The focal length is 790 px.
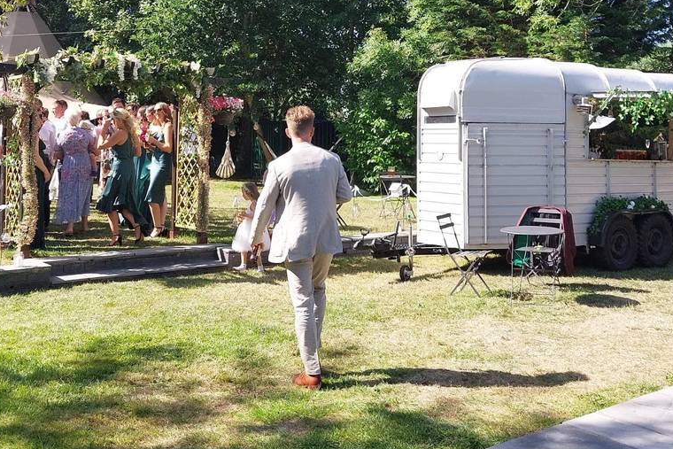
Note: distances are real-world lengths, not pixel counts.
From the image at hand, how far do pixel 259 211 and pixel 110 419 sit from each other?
156 cm

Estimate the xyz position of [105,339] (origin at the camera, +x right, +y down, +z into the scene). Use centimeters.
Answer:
(-182, 91, 623)

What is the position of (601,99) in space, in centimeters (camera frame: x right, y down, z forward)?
(323, -152, 968)

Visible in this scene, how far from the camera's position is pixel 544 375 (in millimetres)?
5598

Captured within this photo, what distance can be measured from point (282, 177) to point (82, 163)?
6.75m

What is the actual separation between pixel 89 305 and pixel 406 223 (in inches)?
294

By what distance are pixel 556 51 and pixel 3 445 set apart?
54.3 ft

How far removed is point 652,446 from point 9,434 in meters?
3.45

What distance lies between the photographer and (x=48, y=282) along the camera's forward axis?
26.8 ft

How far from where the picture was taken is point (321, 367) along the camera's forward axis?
17.9 feet

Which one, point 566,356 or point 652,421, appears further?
point 566,356

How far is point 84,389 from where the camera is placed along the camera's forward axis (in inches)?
201

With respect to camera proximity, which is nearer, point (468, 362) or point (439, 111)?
point (468, 362)

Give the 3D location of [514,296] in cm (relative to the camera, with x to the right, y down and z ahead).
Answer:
(185, 74, 825)

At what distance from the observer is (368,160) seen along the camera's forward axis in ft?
69.7

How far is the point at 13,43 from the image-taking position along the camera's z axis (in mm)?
18966

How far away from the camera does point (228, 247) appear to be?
32.9ft

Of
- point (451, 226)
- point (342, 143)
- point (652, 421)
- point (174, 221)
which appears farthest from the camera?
point (342, 143)

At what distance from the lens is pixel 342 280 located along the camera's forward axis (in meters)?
9.14

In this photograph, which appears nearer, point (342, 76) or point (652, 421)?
point (652, 421)

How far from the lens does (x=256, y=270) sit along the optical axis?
9.47 m

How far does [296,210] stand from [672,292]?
5.38 meters

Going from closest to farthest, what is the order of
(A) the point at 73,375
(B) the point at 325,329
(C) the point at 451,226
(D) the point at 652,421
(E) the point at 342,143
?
(D) the point at 652,421 → (A) the point at 73,375 → (B) the point at 325,329 → (C) the point at 451,226 → (E) the point at 342,143
